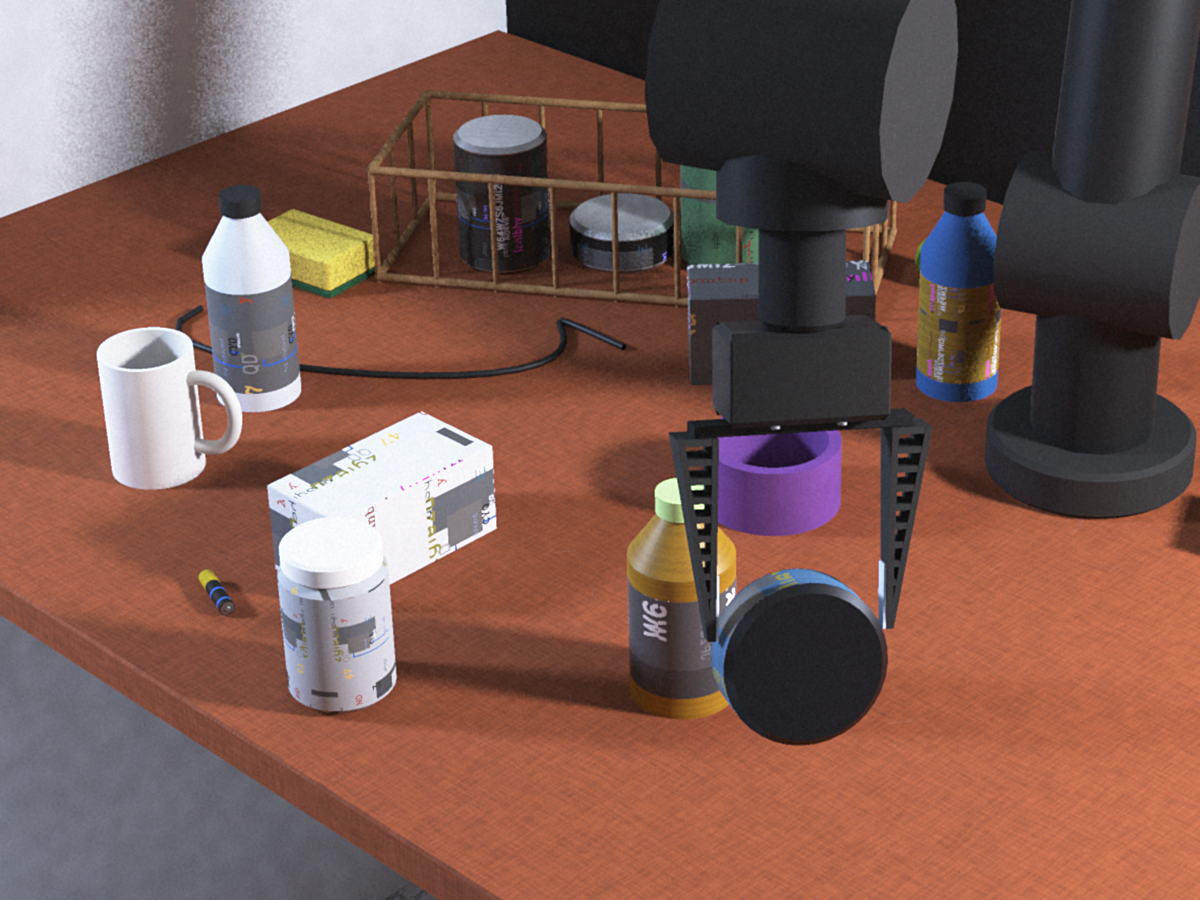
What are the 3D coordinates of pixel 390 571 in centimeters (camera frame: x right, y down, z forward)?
(-13.7, 7.9, 177.5)

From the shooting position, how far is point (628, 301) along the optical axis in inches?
83.65

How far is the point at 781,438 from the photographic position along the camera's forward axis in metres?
1.879

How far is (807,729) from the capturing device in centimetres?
136.2

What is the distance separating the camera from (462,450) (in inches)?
70.85

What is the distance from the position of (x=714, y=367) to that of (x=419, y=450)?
1.626 ft

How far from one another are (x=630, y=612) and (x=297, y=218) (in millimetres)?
690

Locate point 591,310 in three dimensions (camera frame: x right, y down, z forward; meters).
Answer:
(-0.007, -0.109, 2.117)

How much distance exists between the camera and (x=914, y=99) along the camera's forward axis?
4.176 feet

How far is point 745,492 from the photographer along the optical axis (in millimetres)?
1809

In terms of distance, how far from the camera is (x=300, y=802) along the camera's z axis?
1.615 m

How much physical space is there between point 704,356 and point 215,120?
64.5 cm

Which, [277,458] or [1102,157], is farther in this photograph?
[277,458]

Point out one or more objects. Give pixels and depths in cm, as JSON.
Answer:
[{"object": "bottle", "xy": [959, 301], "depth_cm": 193.4}, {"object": "box", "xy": [397, 492], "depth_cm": 175.5}]

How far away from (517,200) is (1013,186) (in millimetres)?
495

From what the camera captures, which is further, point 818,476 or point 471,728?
point 818,476

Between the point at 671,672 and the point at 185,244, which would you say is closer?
the point at 671,672

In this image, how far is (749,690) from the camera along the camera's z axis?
4.431 feet
